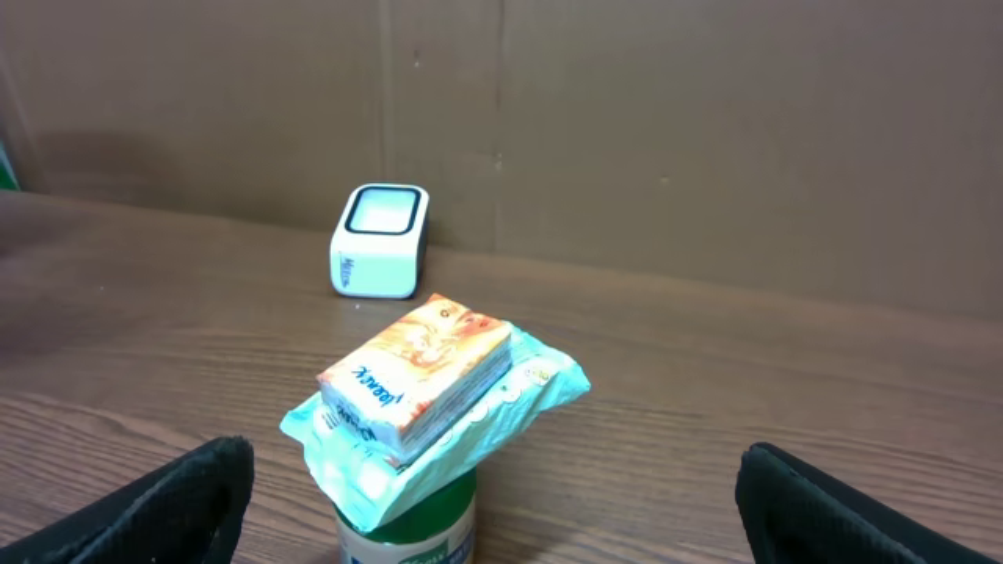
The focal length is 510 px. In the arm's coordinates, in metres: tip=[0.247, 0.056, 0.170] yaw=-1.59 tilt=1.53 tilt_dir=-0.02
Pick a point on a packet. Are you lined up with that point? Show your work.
Packet: pixel (373, 486)
Where the gripper would land if lowered vertically: below the image
Offset right in the image ≈ -0.044 m
Offset up in the image ≈ 0.068 m
Image right, in the arm's axes = (cos(yaw), sin(yaw)) = (cos(-1.59), sin(-1.59)) = (-0.019, -1.000)
Image up, in the arm's axes = (-sin(yaw), cos(yaw)) = (1.000, -0.019)
Move = offset right × image right + offset up × image up = -0.044 × (-0.019, -1.000) + 0.068 × (1.000, -0.019) = (0.069, 0.043) m
New position = tip + move = (0.247, 0.056) + (0.069, 0.043) = (0.316, 0.099) m
Distance to move = √(0.069² + 0.043²) = 0.081 m
Lined up (within 0.02 m)? 0.081 ≥ 0.02, so no
